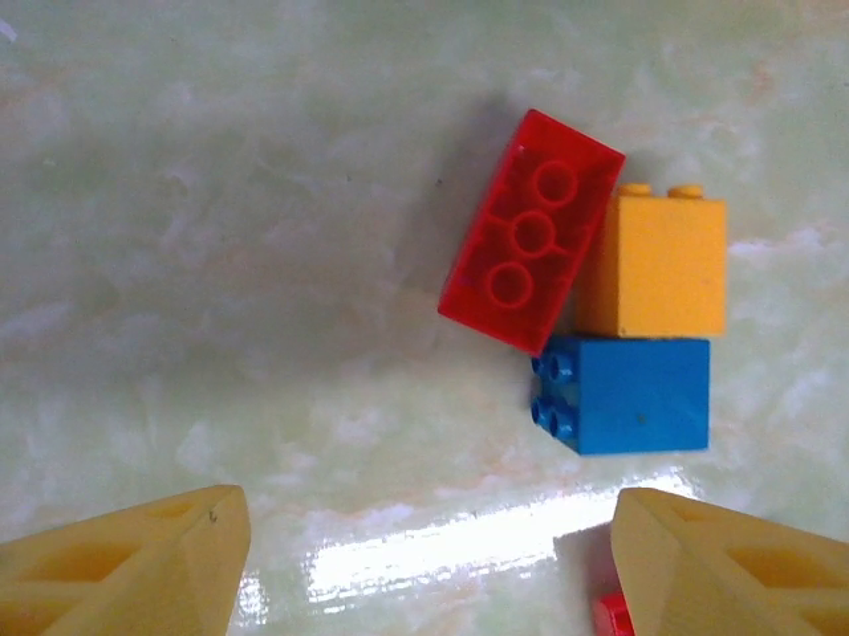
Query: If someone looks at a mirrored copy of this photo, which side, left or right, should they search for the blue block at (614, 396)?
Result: left
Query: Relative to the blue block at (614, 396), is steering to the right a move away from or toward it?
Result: toward
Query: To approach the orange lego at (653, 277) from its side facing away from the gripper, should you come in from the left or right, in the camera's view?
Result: right
